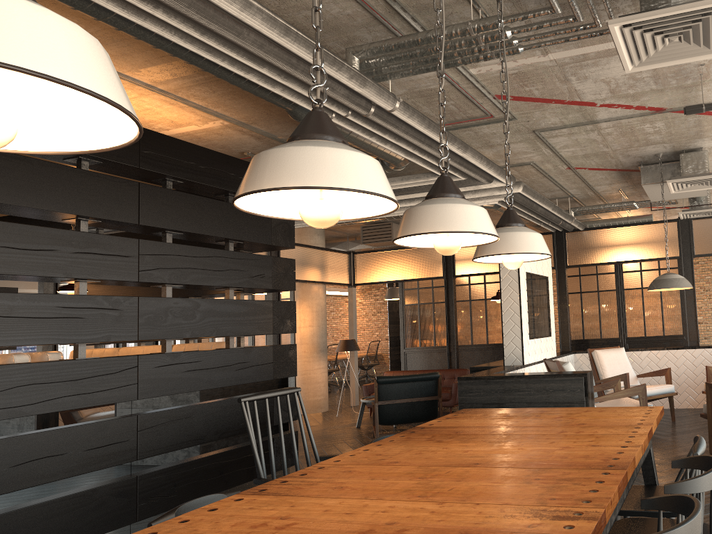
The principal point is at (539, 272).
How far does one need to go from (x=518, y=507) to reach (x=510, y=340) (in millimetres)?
4783

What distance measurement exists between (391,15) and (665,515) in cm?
303

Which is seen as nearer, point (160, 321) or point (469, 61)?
point (469, 61)

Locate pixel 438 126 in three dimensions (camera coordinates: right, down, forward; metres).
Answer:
(-0.76, -1.09, 4.33)

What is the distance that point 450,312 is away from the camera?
32.2ft

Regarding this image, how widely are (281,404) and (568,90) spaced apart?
359 centimetres

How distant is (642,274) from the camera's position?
32.7 ft

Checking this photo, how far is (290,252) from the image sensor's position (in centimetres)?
897

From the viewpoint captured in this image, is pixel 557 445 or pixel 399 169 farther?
pixel 399 169

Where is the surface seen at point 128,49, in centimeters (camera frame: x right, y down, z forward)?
(-256, -139, 360)

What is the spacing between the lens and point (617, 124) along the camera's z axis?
549cm

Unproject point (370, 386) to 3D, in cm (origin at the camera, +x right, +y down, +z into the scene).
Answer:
(-259, 176, 893)

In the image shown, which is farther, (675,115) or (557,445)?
(675,115)

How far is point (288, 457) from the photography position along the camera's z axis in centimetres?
503

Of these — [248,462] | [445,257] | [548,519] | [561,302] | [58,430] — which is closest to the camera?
[548,519]

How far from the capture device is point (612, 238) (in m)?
9.09

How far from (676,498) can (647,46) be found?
235 centimetres

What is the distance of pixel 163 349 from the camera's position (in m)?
4.13

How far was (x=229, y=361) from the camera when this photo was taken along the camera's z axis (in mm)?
4502

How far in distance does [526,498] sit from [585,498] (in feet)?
0.53

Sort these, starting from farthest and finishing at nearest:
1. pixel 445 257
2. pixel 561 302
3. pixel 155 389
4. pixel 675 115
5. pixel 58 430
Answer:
pixel 445 257 > pixel 561 302 > pixel 675 115 > pixel 155 389 > pixel 58 430

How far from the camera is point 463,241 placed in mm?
2146

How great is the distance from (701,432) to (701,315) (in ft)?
24.0
